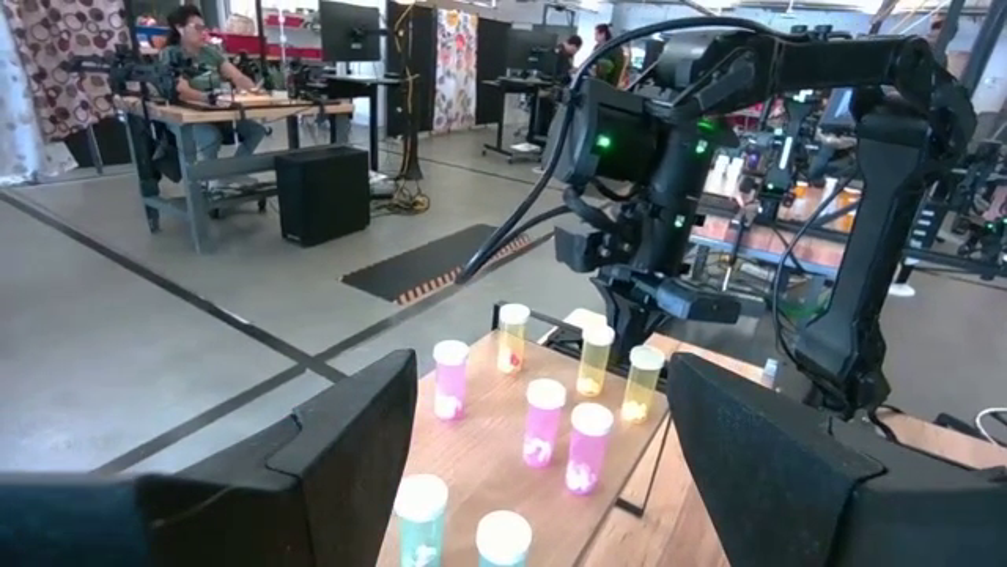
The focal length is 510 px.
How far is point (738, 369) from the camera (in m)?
0.79
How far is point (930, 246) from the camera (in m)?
1.49
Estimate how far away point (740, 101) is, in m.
0.37
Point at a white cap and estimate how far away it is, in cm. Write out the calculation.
Position in the image: (505, 528)
Opposite edges: (475, 537), (531, 537)
Apparent size = 531 - 475 = 56 px
Physical size ≈ 2.7 cm
Distance from the camera = focal length · physical size / apparent size = 510 · 2.7 / 56 = 24.6 cm
